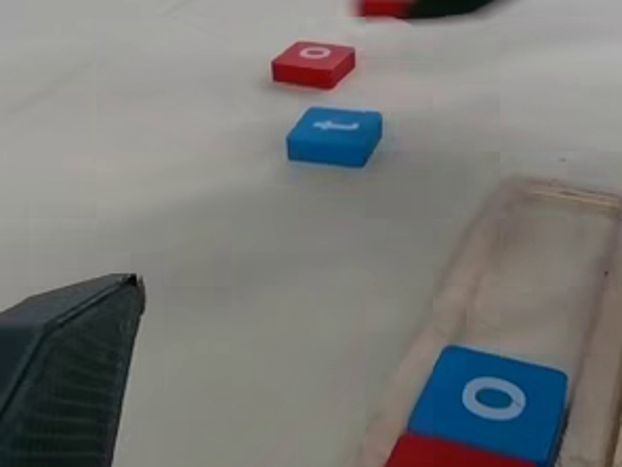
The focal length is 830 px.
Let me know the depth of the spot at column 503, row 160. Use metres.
0.303

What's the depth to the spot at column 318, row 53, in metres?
0.385

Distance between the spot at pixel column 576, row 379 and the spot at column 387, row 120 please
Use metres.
0.171

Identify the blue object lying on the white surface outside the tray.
It is a blue letter tile with a white letter t on it.

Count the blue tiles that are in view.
Two blue tiles

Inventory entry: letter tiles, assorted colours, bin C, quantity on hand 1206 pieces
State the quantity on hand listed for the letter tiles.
1206 pieces

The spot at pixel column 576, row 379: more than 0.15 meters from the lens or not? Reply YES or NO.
YES

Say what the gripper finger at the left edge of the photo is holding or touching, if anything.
Nothing visible

